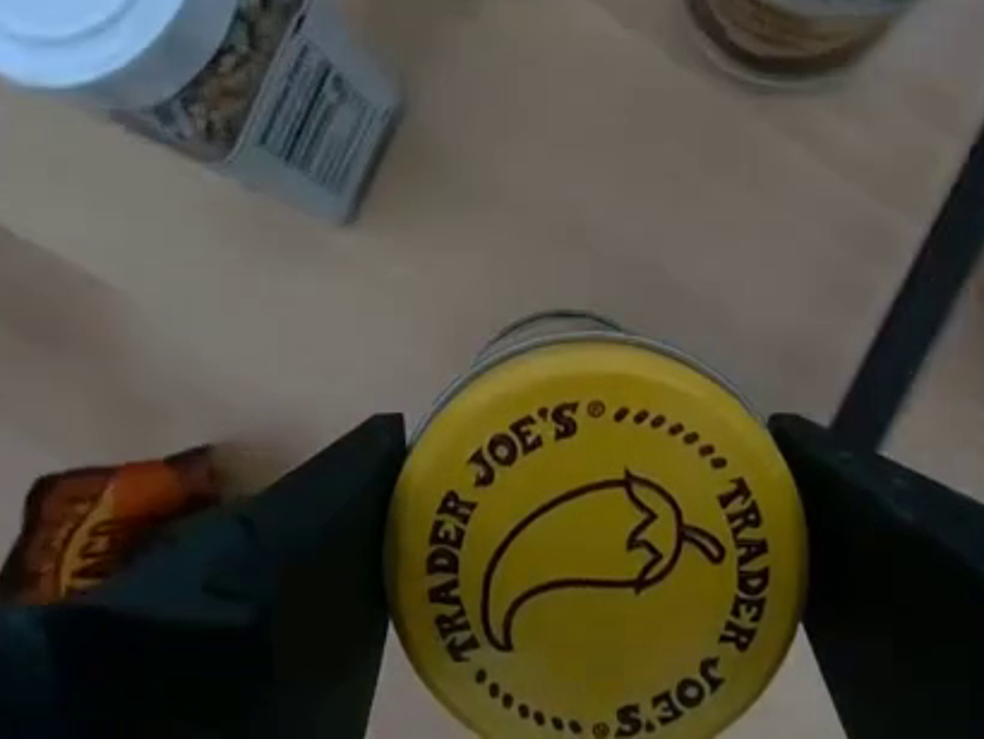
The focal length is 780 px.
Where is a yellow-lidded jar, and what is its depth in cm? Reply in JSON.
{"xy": [596, 536], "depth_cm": 8.1}
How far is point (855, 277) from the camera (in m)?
0.202
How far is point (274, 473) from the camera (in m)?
0.369
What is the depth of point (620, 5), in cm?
21.2
